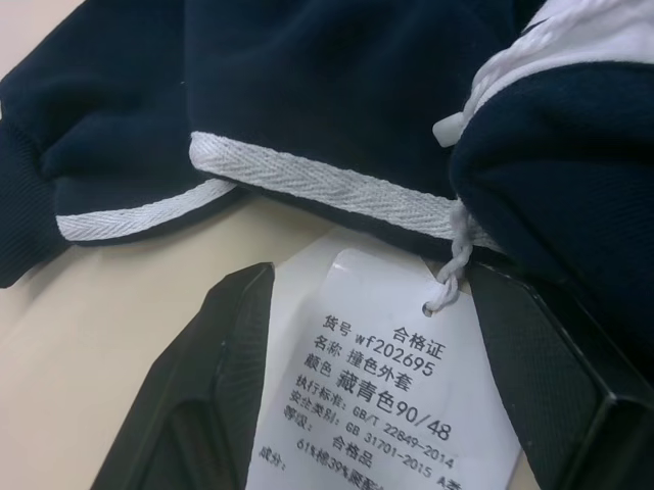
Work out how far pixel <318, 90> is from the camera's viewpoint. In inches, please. 3.8 inches.
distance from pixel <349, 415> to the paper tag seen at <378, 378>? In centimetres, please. 1.1 centimetres.
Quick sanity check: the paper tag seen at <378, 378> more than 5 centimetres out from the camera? Yes.
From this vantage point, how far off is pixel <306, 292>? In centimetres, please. 11.4 centimetres.
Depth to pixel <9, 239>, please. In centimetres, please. 14.6 centimetres.
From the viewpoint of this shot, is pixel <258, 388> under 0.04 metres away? No.
